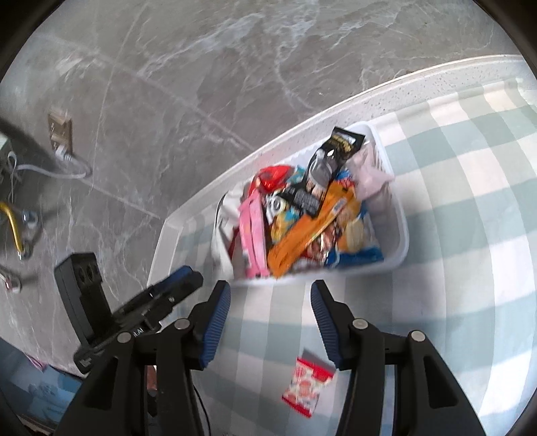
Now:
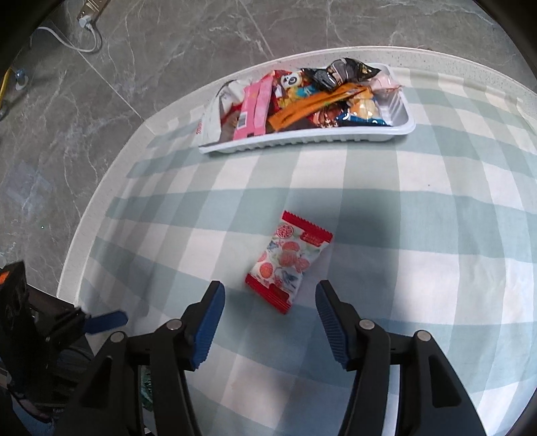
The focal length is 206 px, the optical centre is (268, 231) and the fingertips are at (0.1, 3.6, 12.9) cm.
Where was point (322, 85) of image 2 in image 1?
[305, 210]
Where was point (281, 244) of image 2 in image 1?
[298, 382]
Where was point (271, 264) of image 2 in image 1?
[294, 394]
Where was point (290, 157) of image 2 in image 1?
[297, 291]
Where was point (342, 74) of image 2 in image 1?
[323, 179]
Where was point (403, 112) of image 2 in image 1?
[395, 225]
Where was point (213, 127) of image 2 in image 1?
[224, 261]
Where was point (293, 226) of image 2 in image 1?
[306, 368]
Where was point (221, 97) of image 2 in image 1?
[220, 225]
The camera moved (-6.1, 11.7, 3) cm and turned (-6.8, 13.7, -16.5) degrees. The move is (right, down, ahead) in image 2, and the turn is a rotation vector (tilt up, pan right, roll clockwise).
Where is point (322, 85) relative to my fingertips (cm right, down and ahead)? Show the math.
In image 1: (305, 210)
Lens distortion: too large to triangulate
Depth ≈ 17.7 cm
Right of the camera ≈ 5.9 cm
Down from the camera ≈ -16.0 cm
Offset = (right, down, depth) − fingertips = (5.9, -16.0, 17.7) − (0.1, 3.6, 12.9) = (5.8, -19.6, 4.8) cm
Between the fingers? no
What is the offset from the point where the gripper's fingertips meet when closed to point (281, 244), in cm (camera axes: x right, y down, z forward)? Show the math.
In image 1: (298, 382)
Lens distortion: too large to triangulate
Depth ≈ 14.6 cm
Right of the camera = (x − centre x) × depth / focal length = (281 − 268) × 14.6 / 206 = 0.9 cm
Down from the camera = (y − centre y) × depth / focal length = (244 − 231) × 14.6 / 206 = 0.9 cm
Offset = (right, down, depth) − fingertips = (0.9, 0.9, 14.6) − (0.1, 3.6, 12.9) = (0.8, -2.7, 1.7) cm
Between the fingers? no
